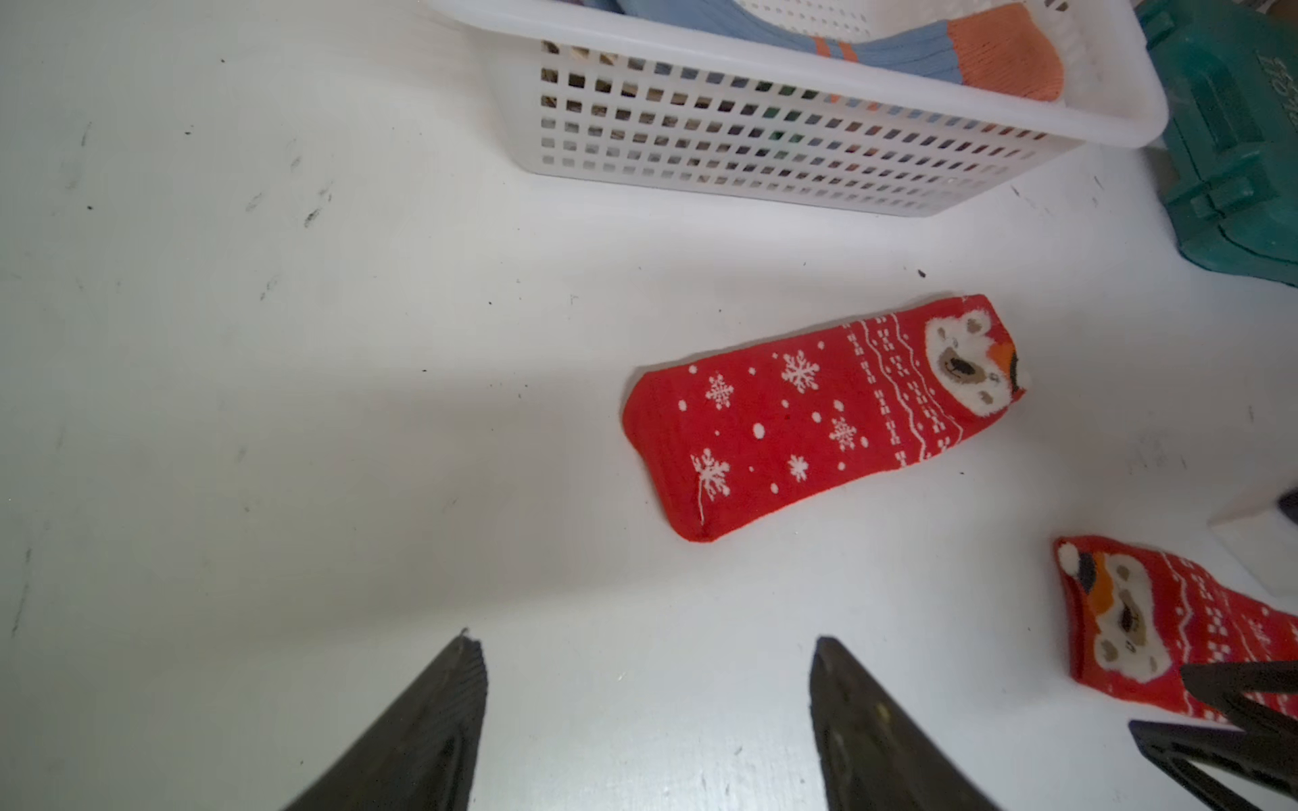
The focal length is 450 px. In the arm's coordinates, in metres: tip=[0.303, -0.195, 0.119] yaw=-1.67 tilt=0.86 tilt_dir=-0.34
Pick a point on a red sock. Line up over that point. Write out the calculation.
Red sock: pixel (754, 426)
Spot straight below the gripper: (579, 621)
Offset right in the picture ~ 0.082 m
Offset up in the picture ~ 0.084 m
Picture right, in the arm's axes = (cos(yaw), sin(yaw)) = (cos(-1.67), sin(-1.67)) = (-0.099, -0.995)
Picture up, in the arm's axes = (-sin(yaw), cos(yaw)) = (0.995, -0.099)
Move = offset right * picture right + offset up * picture up = 0.082 * (-0.099, -0.995) + 0.084 * (0.995, -0.099) = (0.075, -0.090) m
New position = tip + move = (0.303, -0.195) + (0.075, -0.090) = (0.378, -0.285) m
Length of the move = sqrt(0.075**2 + (-0.090)**2) = 0.117 m
Lined up already (within 0.02 m)? 0.117 >= 0.02, so no
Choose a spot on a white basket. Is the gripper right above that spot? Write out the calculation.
White basket: pixel (629, 99)
Spot straight below the gripper: (579, 621)
Offset right in the picture ~ 0.000 m
Offset up in the picture ~ 0.188 m
Picture right, in the arm's axes = (cos(yaw), sin(yaw)) = (cos(-1.67), sin(-1.67)) = (-0.099, -0.995)
Picture up, in the arm's axes = (-sin(yaw), cos(yaw)) = (0.995, -0.099)
Move = offset right * picture right + offset up * picture up = 0.000 * (-0.099, -0.995) + 0.188 * (0.995, -0.099) = (0.187, -0.019) m
New position = tip + move = (0.303, -0.195) + (0.187, -0.019) = (0.490, -0.214) m
Length of the move = sqrt(0.187**2 + (-0.019)**2) = 0.188 m
Lined up (within 0.02 m)? 0.188 >= 0.02, so no
